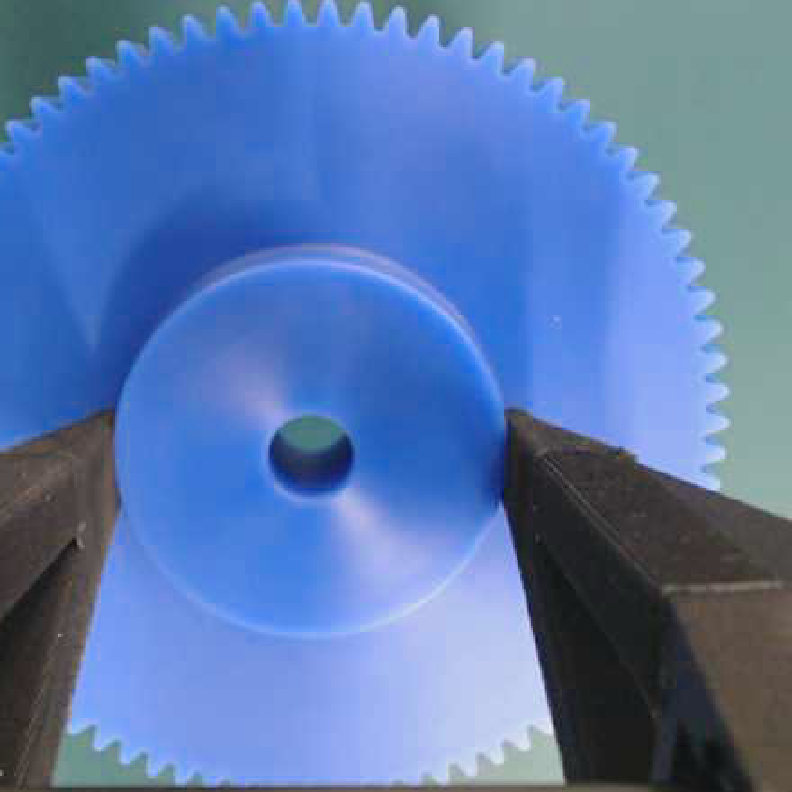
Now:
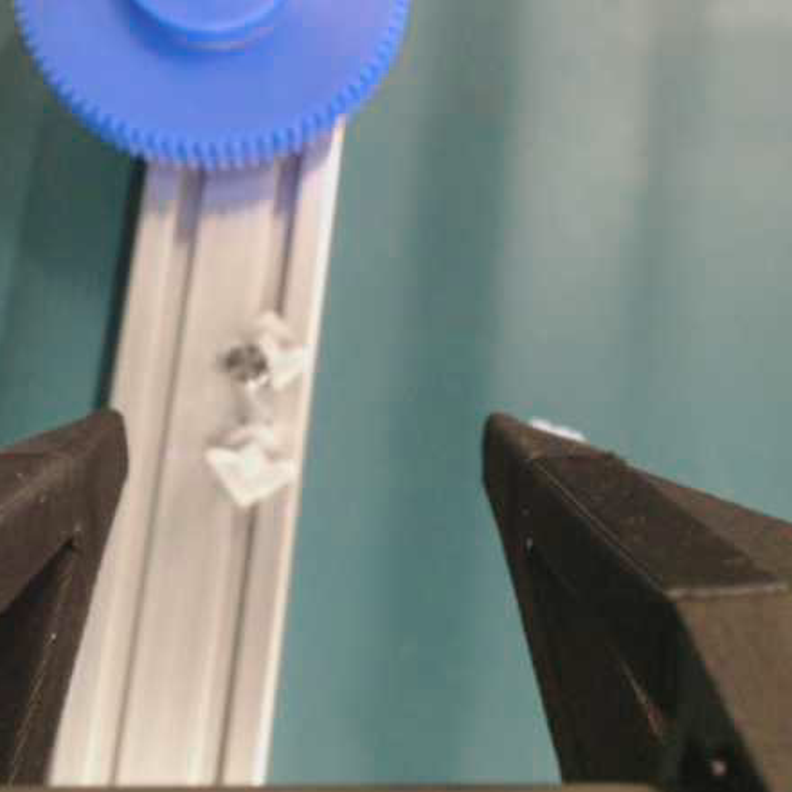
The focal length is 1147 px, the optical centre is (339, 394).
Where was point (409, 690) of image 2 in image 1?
out of view
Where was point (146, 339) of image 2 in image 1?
out of view
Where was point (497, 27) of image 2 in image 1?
out of view
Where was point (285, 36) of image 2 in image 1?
out of view
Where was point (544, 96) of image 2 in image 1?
out of view
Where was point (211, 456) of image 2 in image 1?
out of view
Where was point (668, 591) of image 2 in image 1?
on the gripper
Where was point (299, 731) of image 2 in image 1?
out of view
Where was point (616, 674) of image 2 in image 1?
on the gripper
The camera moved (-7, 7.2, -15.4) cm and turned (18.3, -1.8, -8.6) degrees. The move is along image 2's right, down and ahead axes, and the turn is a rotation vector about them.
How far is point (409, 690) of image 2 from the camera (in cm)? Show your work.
In image 1: out of view, so can't triangulate
Depth ≈ 32.5 cm
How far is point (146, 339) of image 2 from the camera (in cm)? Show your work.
In image 1: out of view, so can't triangulate
Depth ≈ 32.2 cm
